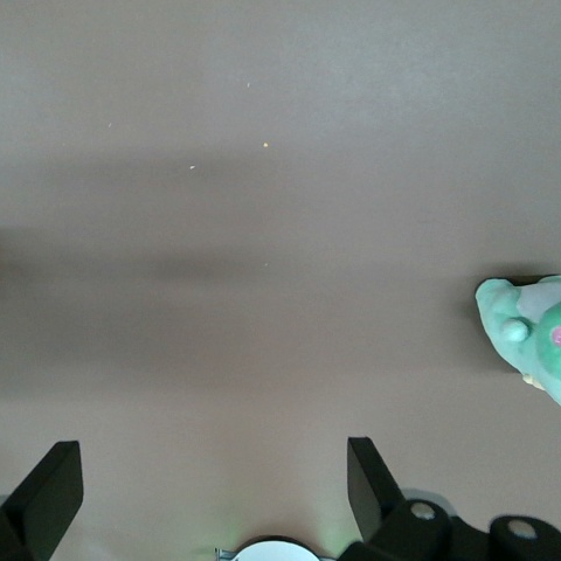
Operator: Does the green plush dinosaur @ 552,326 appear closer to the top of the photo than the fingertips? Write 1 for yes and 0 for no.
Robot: 1
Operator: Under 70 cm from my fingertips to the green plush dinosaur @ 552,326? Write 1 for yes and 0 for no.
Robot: 1
